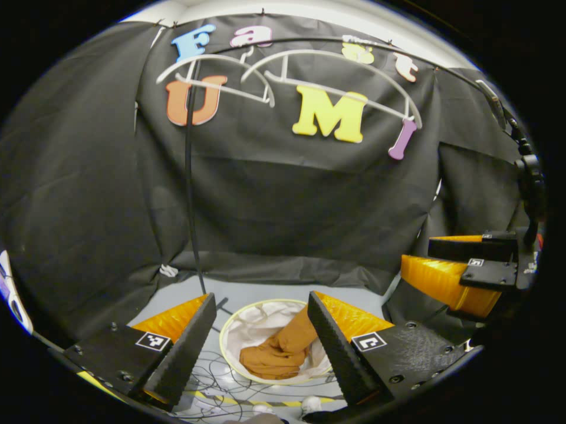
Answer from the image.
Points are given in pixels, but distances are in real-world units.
Pixel <377, 272> and pixel <362, 153> sit about 818 millimetres from each other.
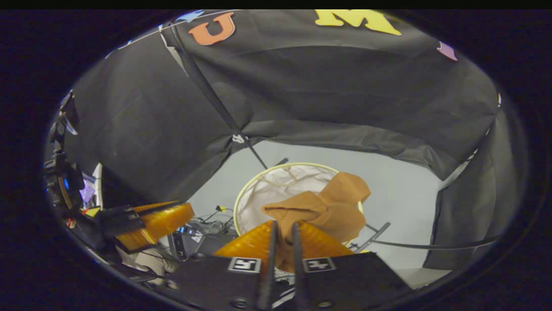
Pixel <324, 242> and pixel <232, 261> sit about 67 millimetres from each other.
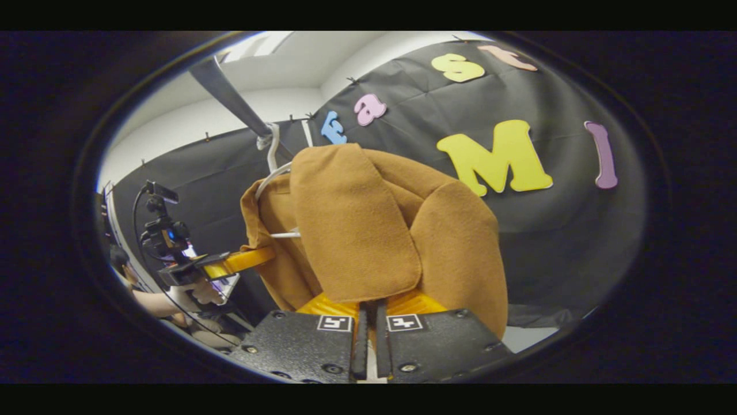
Pixel <424, 157> and pixel <373, 127> sit about 305 millimetres from each other.
